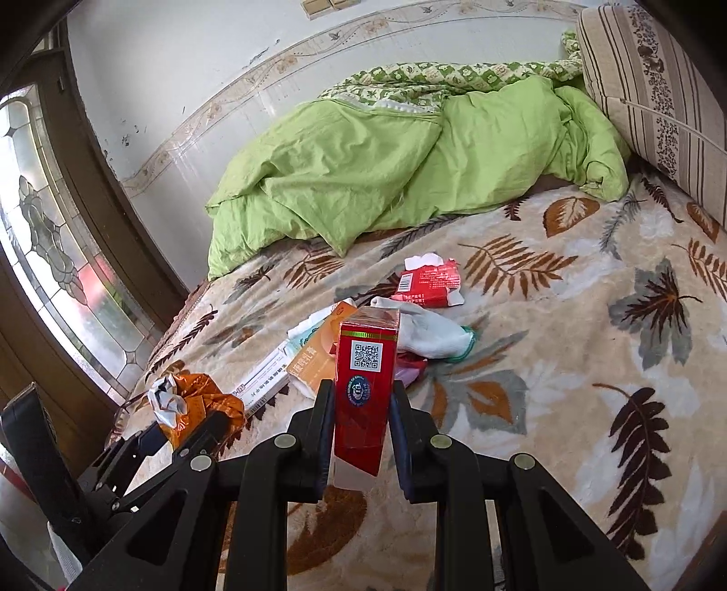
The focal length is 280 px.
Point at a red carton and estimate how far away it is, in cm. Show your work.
Location: (369, 333)
Edge pixels: (335, 395), (389, 400)
Apparent span = sqrt((389 - 335)^2 + (400 - 395)^2) = 54 px
True span: about 2.1 cm
Depth = focal length * true span / apparent span = 280 * 2.1 / 54 = 10.9 cm
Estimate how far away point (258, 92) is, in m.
0.634
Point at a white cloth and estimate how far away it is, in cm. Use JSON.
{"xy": [430, 335], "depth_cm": 24.0}
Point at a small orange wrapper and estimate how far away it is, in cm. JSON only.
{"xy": [200, 393], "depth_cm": 17.6}
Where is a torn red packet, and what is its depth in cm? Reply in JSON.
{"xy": [430, 282], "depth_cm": 34.2}
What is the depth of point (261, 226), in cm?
54.2
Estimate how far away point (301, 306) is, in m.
0.422
